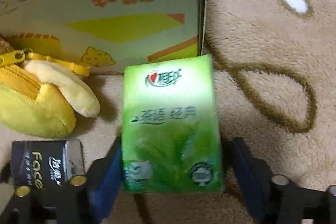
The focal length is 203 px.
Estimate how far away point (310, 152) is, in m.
0.11
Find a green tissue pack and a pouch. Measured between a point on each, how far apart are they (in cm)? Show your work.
Green tissue pack: at (170, 124), depth: about 10.1 cm
Pouch: at (26, 97), depth: about 8.1 cm
Difference across the image: about 7.4 cm
Depth difference = 10.1 - 8.1 = 2.0 cm
Distance = sqrt(difference across the image^2 + depth difference^2) = sqrt(7.4^2 + 2.0^2) = 7.7 cm
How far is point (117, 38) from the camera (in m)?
0.09
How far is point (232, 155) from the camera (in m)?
0.11
